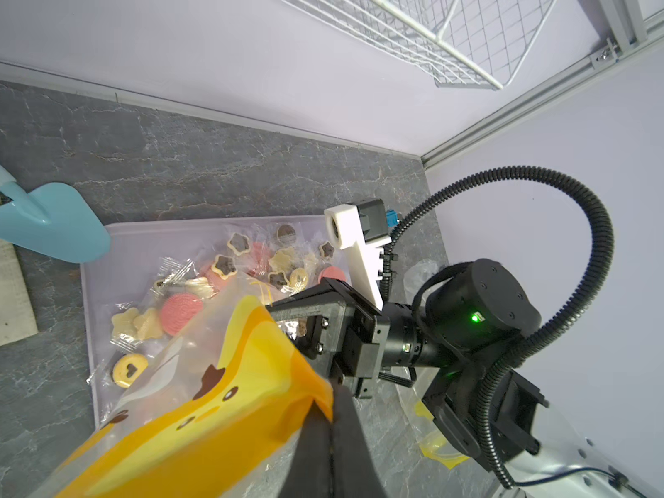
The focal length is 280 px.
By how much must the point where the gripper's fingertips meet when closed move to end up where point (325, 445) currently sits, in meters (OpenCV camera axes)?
(0.001, -0.004, -0.026)

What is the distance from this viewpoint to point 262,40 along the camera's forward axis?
1.103ft

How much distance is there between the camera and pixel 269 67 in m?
0.373

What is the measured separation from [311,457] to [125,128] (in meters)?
0.405

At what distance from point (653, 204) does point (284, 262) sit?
24.67 inches

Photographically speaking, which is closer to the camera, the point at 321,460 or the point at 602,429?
the point at 321,460

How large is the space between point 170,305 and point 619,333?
0.745 m

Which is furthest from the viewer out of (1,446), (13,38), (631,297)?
(631,297)

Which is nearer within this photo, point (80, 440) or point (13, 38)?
point (80, 440)

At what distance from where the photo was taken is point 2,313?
0.760 ft

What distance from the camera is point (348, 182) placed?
0.550m

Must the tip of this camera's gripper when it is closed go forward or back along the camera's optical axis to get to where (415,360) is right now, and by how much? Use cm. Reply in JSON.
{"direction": "forward", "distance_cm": 16.2}

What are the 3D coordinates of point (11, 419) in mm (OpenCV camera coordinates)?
(-269, 134, 229)

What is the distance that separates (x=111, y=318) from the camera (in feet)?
0.906

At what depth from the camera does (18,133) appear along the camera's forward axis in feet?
0.889

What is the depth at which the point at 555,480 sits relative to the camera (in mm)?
211

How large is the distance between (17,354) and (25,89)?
25.0 centimetres

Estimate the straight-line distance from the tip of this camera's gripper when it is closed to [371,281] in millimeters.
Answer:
149

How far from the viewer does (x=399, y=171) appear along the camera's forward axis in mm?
665

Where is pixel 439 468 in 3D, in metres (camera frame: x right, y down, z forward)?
(0.193, 0.371, 0.517)

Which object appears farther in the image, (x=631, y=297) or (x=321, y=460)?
(x=631, y=297)

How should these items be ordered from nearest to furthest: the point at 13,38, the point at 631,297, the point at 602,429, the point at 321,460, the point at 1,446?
the point at 321,460 → the point at 1,446 → the point at 13,38 → the point at 631,297 → the point at 602,429

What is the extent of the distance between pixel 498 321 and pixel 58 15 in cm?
47.0

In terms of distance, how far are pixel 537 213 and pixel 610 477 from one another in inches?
20.31

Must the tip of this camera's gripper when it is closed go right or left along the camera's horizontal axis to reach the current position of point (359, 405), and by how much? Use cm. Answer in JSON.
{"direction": "right", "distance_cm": 4.4}

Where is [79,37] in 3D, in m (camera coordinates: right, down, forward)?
(-0.265, -0.208, 0.284)

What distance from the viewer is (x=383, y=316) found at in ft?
0.773
